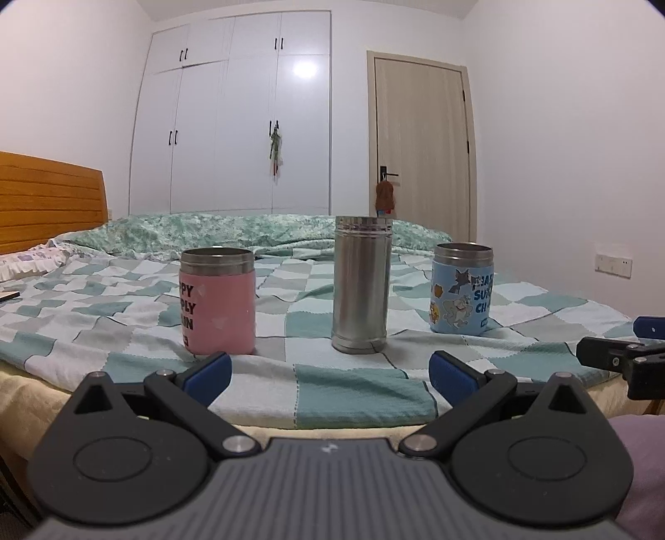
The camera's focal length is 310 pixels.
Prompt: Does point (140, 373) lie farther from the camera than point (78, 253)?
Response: no

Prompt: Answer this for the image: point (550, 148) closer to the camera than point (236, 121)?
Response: yes

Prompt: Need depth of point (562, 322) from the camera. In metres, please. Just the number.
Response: 0.353

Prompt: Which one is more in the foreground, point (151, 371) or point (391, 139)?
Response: point (151, 371)

